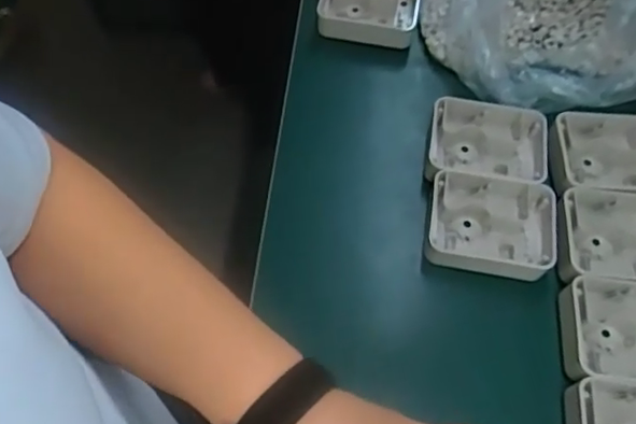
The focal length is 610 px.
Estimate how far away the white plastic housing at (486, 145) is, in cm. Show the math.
Edge pixels: (429, 140), (547, 140)
Real size ≈ 13.5 cm
Size in the image = 547 − 429 = 118 px
Distance = focal length × real size ÷ size in the image = 610 × 13.5 ÷ 118 = 69.8 cm
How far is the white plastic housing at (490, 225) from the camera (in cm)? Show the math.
Edge pixels: (430, 216), (555, 235)
Real size ≈ 13.7 cm
Size in the image = √((555 − 430)² + (235 − 216)²) = 126 px
Distance = focal length × real size ÷ size in the image = 610 × 13.7 ÷ 126 = 66.3 cm
